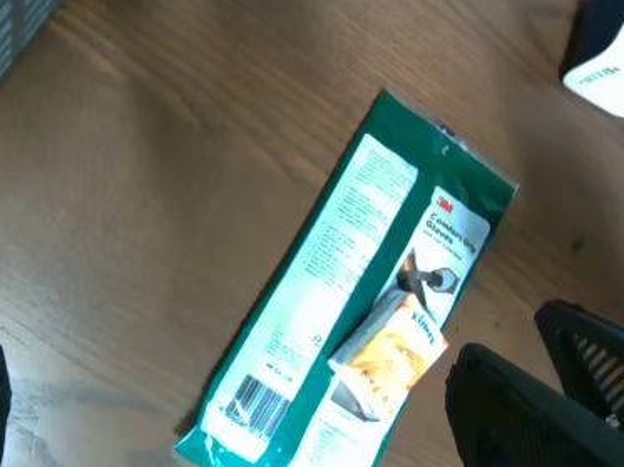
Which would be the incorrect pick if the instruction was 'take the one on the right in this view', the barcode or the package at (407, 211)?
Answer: the barcode
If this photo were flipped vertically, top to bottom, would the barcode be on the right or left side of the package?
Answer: left
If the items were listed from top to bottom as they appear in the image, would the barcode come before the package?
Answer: no
